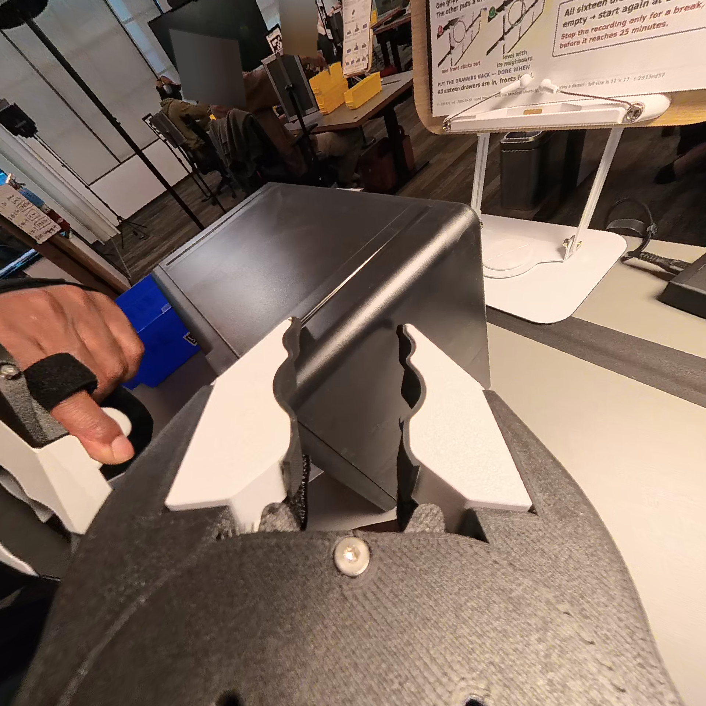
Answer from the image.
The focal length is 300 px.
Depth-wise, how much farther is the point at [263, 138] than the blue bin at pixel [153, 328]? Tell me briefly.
Around 54.8 inches, I think.
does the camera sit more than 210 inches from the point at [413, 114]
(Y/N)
N
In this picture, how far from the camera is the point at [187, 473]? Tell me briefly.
Depth: 2.6 inches.
